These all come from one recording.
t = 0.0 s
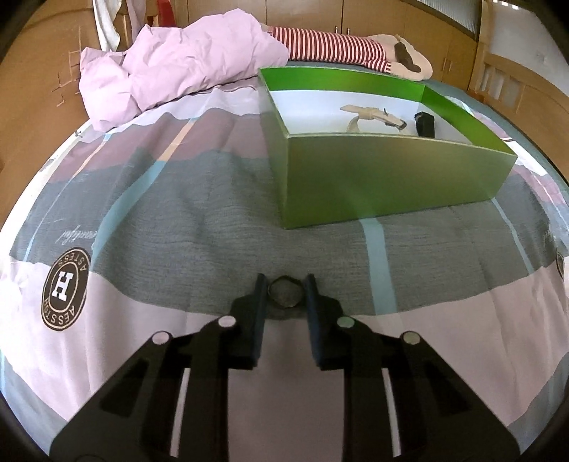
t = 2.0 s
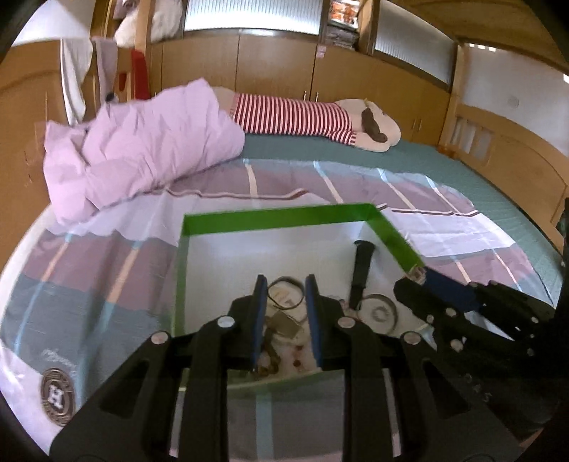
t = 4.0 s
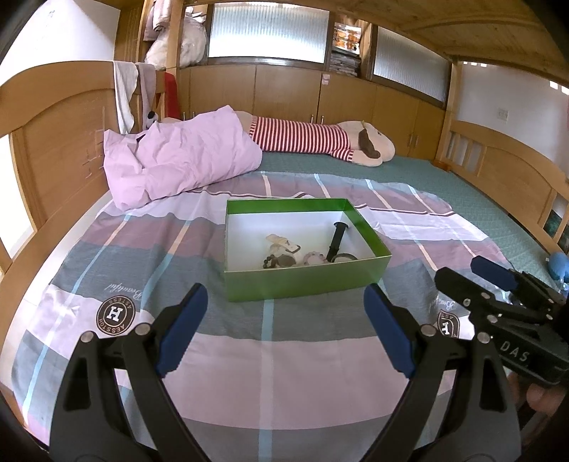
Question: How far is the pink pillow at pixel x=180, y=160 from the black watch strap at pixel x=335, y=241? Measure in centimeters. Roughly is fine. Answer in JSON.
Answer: {"value_cm": 49}

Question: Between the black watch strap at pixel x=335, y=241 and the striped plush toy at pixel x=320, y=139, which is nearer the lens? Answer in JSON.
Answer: {"value": "black watch strap"}

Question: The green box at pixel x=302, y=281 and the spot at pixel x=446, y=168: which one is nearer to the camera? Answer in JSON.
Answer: {"value": "green box at pixel x=302, y=281"}

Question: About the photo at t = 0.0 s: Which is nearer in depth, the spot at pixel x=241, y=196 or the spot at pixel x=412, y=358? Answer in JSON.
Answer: {"value": "spot at pixel x=412, y=358"}

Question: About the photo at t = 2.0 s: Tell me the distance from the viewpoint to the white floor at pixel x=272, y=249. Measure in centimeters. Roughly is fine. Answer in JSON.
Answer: {"value_cm": 31}

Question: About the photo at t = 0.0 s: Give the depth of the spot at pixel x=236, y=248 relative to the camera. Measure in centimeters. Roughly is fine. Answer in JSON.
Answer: {"value_cm": 14}

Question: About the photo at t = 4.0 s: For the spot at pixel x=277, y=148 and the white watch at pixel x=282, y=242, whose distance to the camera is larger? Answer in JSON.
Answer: {"value": "spot at pixel x=277, y=148"}

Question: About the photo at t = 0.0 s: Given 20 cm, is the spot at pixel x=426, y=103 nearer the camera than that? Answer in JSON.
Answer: {"value": false}

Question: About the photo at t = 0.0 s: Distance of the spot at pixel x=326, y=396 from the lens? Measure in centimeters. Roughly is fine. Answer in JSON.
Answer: {"value_cm": 8}

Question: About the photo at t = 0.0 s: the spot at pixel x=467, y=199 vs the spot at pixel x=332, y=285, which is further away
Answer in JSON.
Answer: {"value": "spot at pixel x=467, y=199"}

